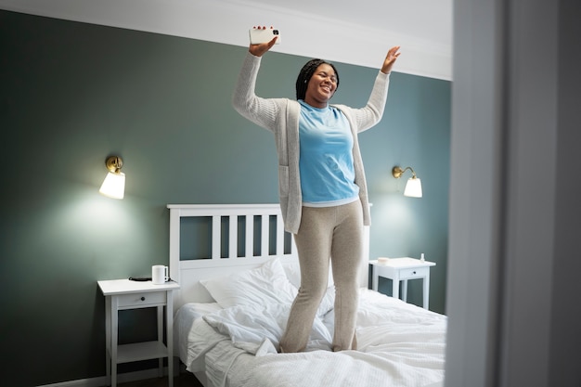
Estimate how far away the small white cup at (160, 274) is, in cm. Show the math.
Edge pixels: (160, 264), (160, 284)
True span: about 11.6 cm
Span in the image = 284 - 264 = 20 px
Focal length: about 460 px
Depth = focal length * true span / span in the image = 460 * 11.6 / 20 = 266.8 cm
